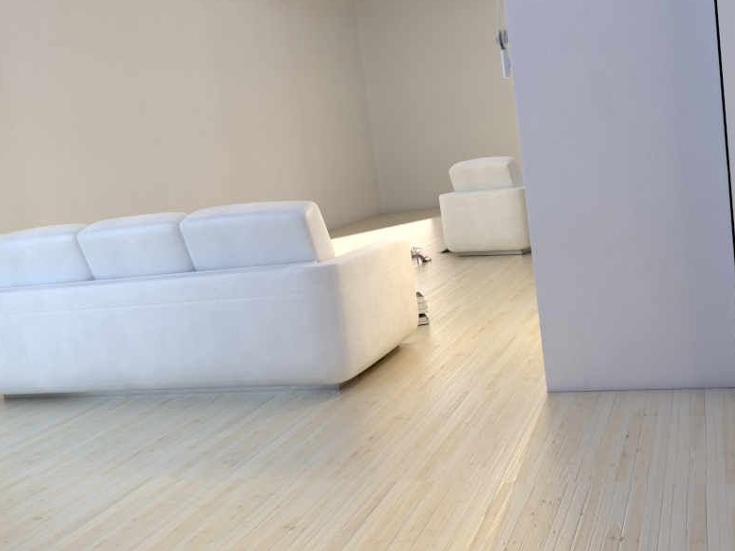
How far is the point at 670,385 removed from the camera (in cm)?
305

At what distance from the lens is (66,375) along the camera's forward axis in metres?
4.11

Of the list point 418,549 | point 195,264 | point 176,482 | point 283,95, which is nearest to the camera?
point 418,549

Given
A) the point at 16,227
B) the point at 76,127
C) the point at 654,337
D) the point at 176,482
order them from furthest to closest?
the point at 76,127, the point at 16,227, the point at 654,337, the point at 176,482

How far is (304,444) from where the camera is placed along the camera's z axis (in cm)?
304

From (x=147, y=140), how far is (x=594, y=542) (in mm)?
7441

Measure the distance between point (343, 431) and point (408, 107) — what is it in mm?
11444

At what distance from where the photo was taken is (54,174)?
24.2 ft

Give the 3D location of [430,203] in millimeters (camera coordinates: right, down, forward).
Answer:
(1070, -1219, 14173)

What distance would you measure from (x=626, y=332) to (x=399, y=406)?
93cm

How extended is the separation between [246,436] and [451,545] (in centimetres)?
131

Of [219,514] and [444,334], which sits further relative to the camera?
[444,334]

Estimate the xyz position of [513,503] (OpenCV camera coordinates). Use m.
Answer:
(0.40, 0.63, 2.29)

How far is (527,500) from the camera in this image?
7.53ft

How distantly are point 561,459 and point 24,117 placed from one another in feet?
19.8

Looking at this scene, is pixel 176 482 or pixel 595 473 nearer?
pixel 595 473

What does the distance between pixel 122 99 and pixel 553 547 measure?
24.0 feet

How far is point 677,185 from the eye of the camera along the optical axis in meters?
2.92

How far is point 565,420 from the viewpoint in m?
2.89

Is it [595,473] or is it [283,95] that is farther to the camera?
[283,95]

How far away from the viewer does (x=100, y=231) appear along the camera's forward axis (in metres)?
3.97

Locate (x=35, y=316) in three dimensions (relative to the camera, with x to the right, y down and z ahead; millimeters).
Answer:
(-1594, 194, 4107)

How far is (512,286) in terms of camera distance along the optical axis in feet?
18.5
